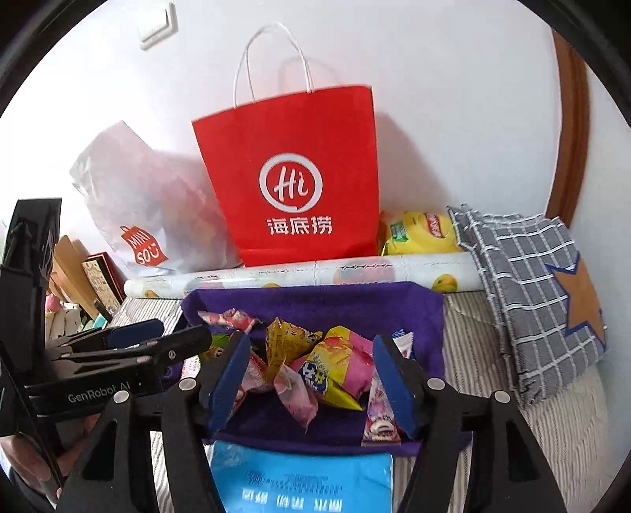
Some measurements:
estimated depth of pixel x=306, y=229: 35 cm
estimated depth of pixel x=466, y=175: 36 cm
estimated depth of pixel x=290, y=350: 25 cm
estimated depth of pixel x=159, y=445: 21 cm
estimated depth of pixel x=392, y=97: 30 cm
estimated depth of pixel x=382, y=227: 38 cm
